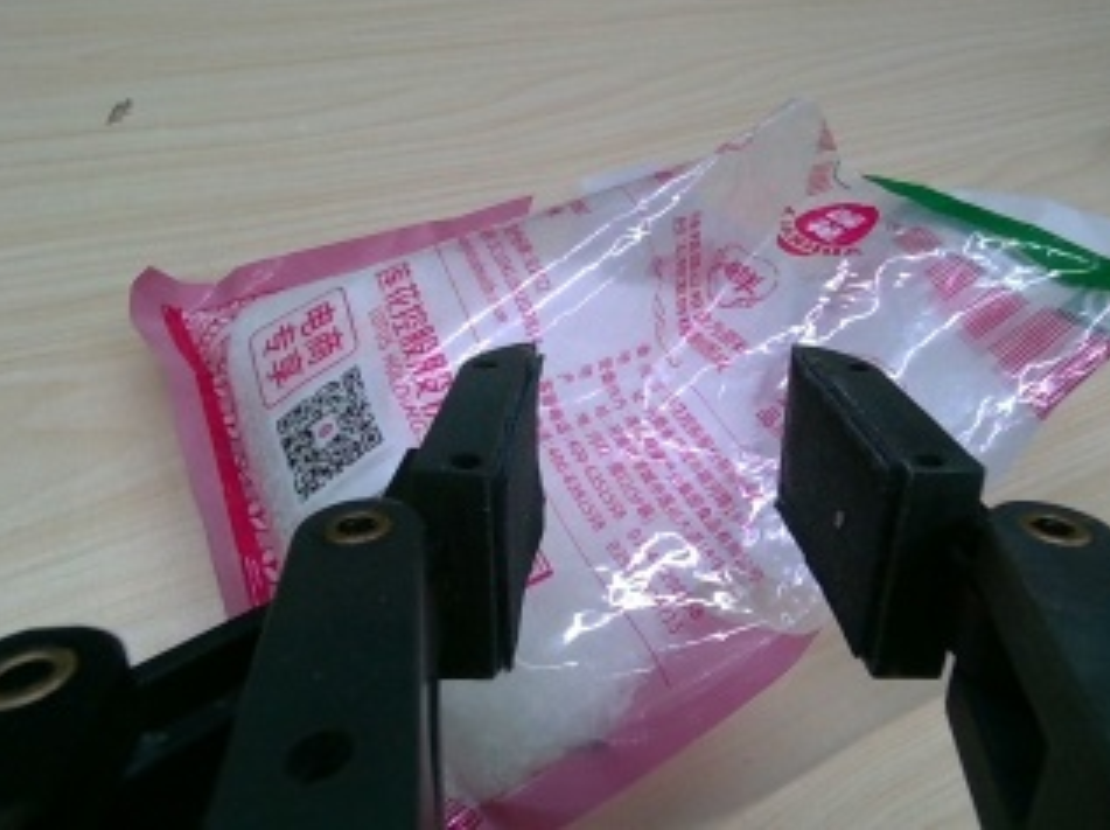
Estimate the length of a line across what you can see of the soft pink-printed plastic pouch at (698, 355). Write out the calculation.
True span ≈ 11.0 cm
Endpoints: (651, 172), (781, 670)
Span in pixels = √((781 - 651)² + (670 - 172)²) = 515 px
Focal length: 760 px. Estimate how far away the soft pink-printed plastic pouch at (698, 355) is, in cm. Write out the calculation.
Depth = focal length × true span / span in pixels = 760 × 11.0 / 515 = 16.2 cm
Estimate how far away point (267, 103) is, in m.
0.273
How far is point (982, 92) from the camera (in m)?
0.367
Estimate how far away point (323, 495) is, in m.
0.143
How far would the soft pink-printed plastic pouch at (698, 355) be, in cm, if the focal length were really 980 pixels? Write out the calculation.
Depth = focal length × true span / span in pixels = 980 × 11.0 / 515 = 20.9 cm
